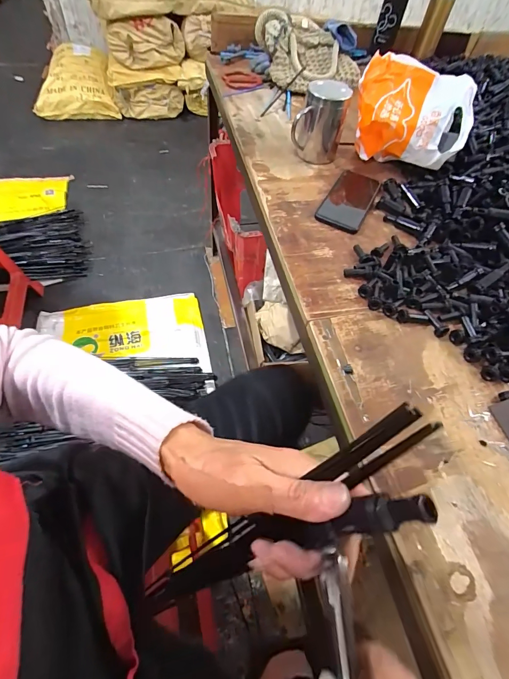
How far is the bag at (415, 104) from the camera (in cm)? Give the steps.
Endpoints: (358, 111), (473, 111)
Actual size ~ 20.9 cm
Apparent size = 473 - 358 = 115 px
Focal length ~ 340 px
Depth = focal length * actual size / apparent size = 340 * 20.9 / 115 = 61.8 cm
